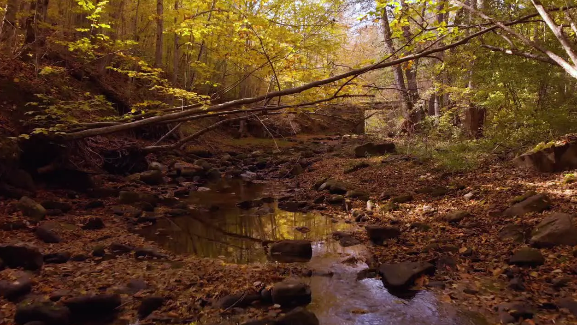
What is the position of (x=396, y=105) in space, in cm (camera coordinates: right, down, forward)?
(427, -227, 1296)

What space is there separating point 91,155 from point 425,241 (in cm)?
1052

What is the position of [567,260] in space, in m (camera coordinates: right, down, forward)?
(3.81, 1.33, 4.48)

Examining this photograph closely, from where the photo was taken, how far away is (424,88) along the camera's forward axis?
1602 cm

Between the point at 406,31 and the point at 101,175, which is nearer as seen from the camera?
the point at 406,31

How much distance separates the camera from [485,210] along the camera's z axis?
261 inches

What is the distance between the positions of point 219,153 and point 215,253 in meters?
13.3

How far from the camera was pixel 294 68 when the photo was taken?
28.5 feet

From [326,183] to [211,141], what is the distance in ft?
37.7

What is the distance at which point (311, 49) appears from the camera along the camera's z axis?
36.3 feet

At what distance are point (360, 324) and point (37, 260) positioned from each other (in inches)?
185

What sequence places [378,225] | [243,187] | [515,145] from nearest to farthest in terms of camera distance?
1. [378,225]
2. [515,145]
3. [243,187]

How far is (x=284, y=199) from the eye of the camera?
10427 mm

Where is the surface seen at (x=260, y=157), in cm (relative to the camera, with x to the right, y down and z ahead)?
(-164, -30, 1879)

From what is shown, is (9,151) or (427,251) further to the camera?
(9,151)

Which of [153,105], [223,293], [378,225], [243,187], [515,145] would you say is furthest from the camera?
[153,105]

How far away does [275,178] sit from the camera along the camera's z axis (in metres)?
14.8

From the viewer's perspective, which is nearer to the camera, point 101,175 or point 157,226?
point 157,226

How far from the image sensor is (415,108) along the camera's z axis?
15078 millimetres

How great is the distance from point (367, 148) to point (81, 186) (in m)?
11.5

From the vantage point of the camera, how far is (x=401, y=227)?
685 centimetres

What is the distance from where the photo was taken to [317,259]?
227 inches

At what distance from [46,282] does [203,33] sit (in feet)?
22.8
